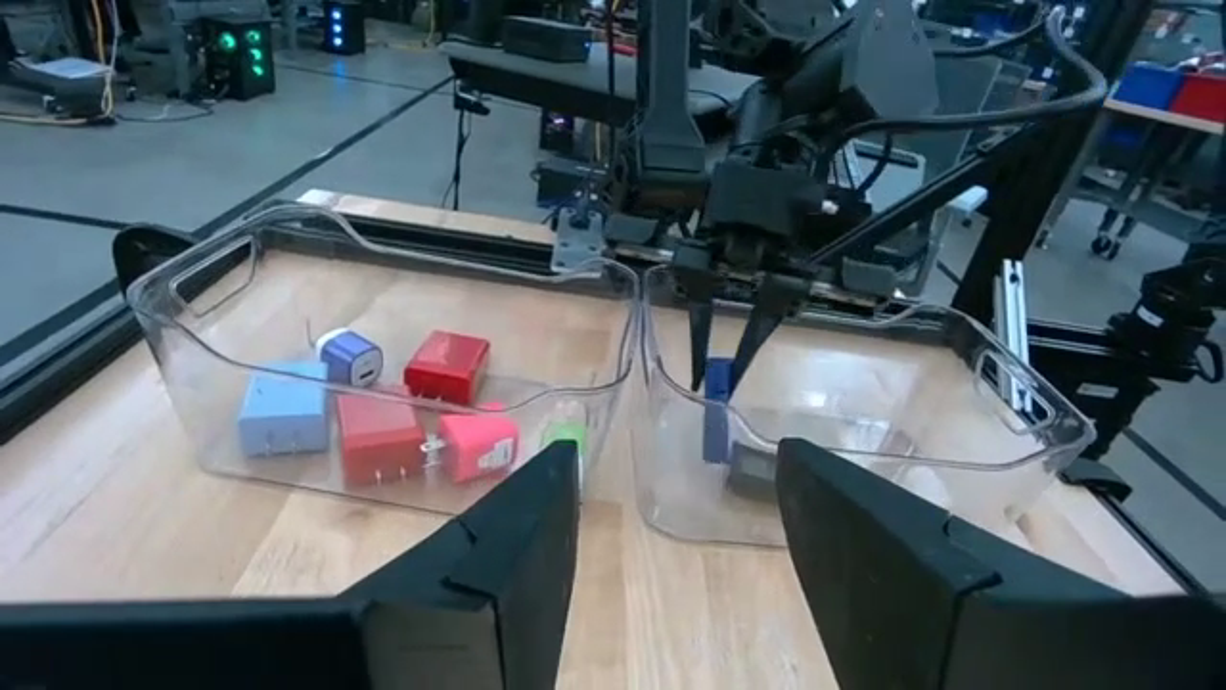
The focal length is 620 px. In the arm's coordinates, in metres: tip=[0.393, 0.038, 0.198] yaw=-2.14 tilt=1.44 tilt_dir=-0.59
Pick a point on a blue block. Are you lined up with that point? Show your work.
Blue block: at (717, 376)
Going straight down, the gripper lands: below the image
Error right in the image ≈ 0.071 m
Error up in the image ≈ 0.253 m
Image right, in the arm's axes = (cos(yaw), sin(yaw)) = (cos(-2.14), sin(-2.14)) = (-0.539, -0.842)
Image up, in the arm's axes = (-sin(yaw), cos(yaw)) = (0.842, -0.539)
Move = error right * image right + error up * image up = 0.071 * (-0.539, -0.842) + 0.253 * (0.842, -0.539) = (0.175, -0.196) m
Target = tip + move = (0.393, 0.038) + (0.175, -0.196) = (0.568, -0.158) m
Distance to move = sqrt(0.175^2 + (-0.196)^2) = 0.263 m
Lined up (within 0.02 m)? 0.263 >= 0.02, so no
